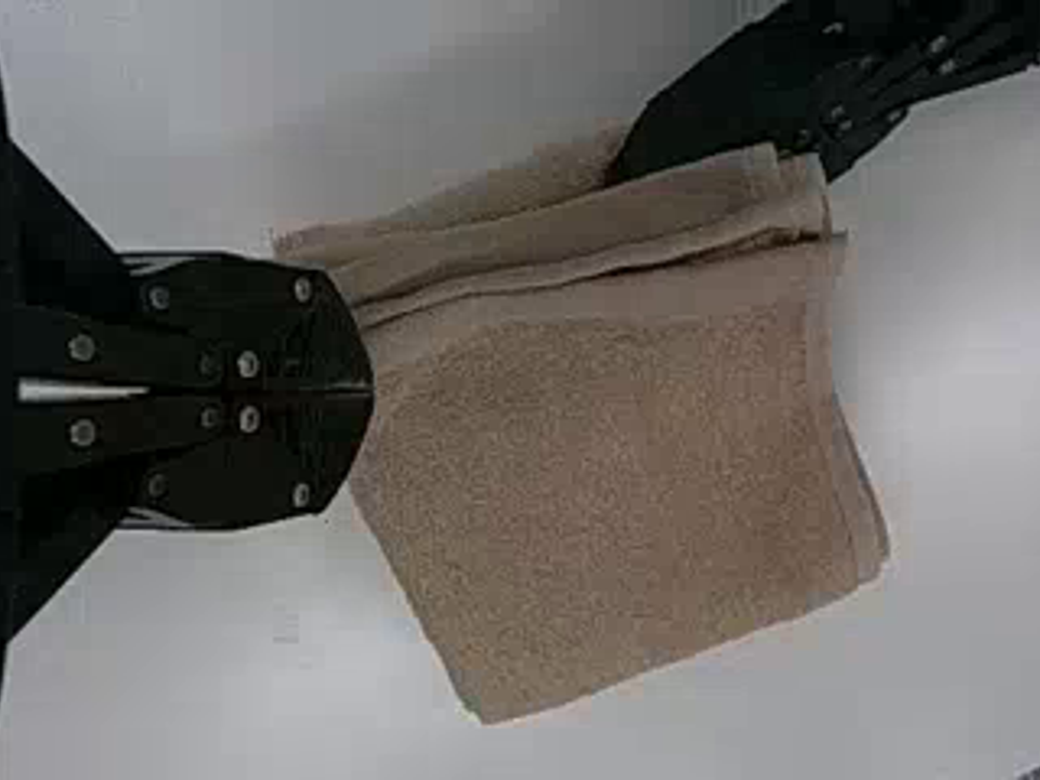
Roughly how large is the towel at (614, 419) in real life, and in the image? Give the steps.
True size ≈ 19.4 cm
Opposite edges: (533, 156), (687, 653)
Size in pixels = √((687 - 533)² + (653 - 156)²) = 520 px
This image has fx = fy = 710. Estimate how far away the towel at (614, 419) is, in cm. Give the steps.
Depth = focal length × true size / size in pixels = 710 × 19.4 / 520 = 26.5 cm
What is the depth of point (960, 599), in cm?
36.9
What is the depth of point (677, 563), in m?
0.27
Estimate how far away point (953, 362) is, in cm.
30.4
